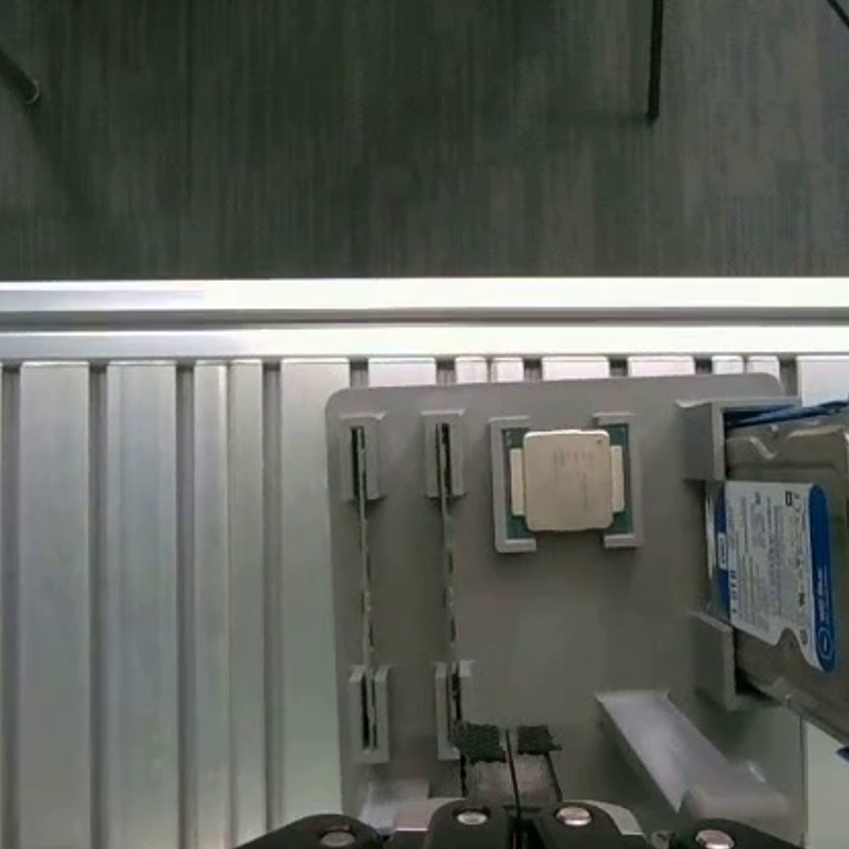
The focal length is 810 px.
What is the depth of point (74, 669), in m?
0.362
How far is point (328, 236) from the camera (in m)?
1.202
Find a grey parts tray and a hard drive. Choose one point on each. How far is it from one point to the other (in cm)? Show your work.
Grey parts tray: pixel (477, 614), depth: about 35.9 cm
Hard drive: pixel (841, 598), depth: about 23.9 cm
Difference across the image: about 11.1 cm
Depth difference = 35.9 - 23.9 = 12.0 cm
Distance = sqrt(difference across the image^2 + depth difference^2) = sqrt(11.1^2 + 12.0^2) = 16.3 cm
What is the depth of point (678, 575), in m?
0.364
